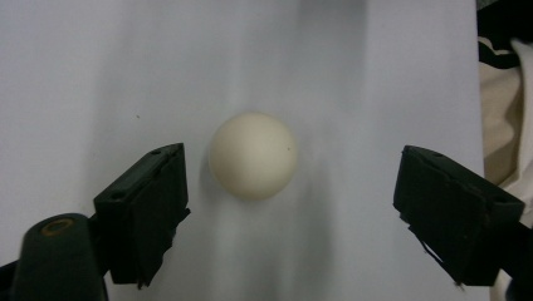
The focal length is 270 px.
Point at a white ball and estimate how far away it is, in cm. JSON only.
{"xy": [252, 152], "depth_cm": 11.2}
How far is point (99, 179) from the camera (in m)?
0.141
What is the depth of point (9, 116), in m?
0.144
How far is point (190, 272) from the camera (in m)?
0.137
